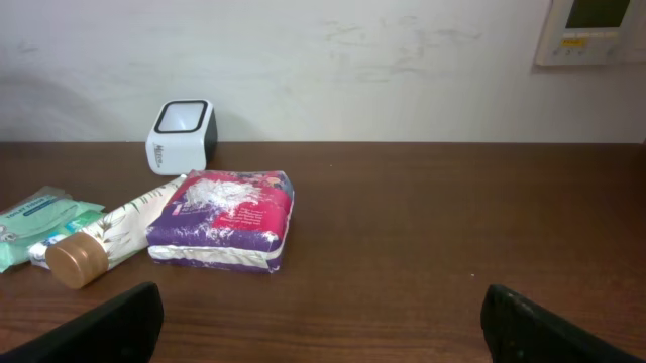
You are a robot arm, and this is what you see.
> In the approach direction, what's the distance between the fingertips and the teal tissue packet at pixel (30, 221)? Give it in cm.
About 21.8 cm
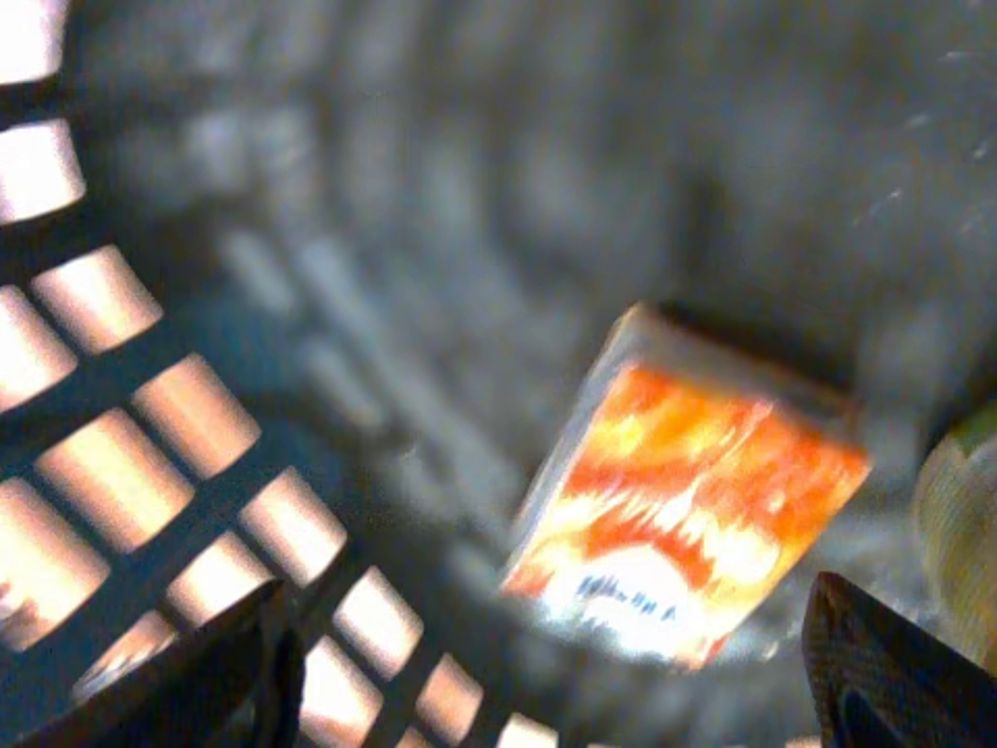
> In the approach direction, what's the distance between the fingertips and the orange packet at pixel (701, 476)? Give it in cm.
About 4.0 cm
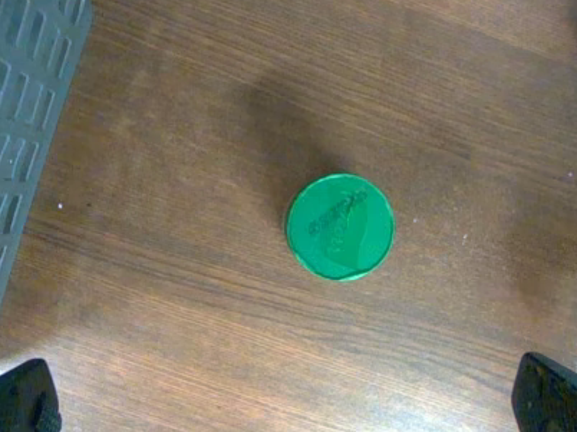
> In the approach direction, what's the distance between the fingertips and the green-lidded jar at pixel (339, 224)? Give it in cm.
About 18.5 cm
